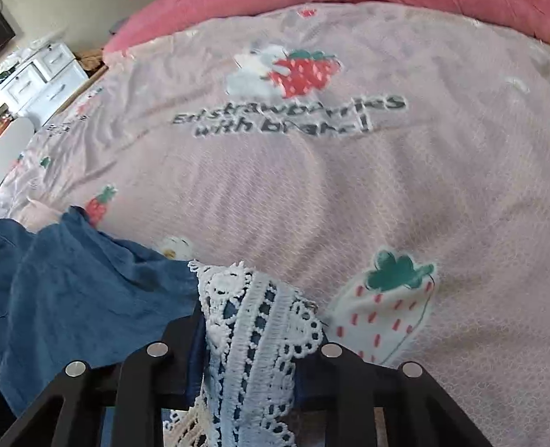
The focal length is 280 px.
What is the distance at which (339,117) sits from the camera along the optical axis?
212 mm

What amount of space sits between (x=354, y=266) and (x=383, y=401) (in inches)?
3.04

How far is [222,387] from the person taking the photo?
0.079 meters

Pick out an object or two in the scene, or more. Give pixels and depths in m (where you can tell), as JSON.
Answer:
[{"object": "bunched lace hem", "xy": [256, 316]}, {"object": "pink strawberry bedsheet", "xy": [380, 182], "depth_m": 0.163}]

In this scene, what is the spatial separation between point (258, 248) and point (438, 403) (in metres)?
0.128

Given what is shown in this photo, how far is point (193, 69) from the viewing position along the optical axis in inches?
14.99

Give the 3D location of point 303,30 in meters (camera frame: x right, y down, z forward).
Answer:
(0.052, -0.296, 0.344)

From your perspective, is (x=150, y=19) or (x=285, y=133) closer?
(x=285, y=133)

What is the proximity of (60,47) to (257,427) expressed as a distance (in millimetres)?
2012

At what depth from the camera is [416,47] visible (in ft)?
0.819

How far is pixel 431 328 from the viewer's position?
0.106 m

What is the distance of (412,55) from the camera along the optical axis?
0.791 ft

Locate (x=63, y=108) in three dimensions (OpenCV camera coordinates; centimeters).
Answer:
(-67.4, -38.8, 63.7)

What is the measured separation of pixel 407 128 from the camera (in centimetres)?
18.2

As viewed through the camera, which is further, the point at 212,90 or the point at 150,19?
the point at 150,19

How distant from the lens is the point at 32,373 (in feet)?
0.464

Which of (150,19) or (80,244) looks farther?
(150,19)

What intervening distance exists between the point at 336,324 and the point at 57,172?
502mm
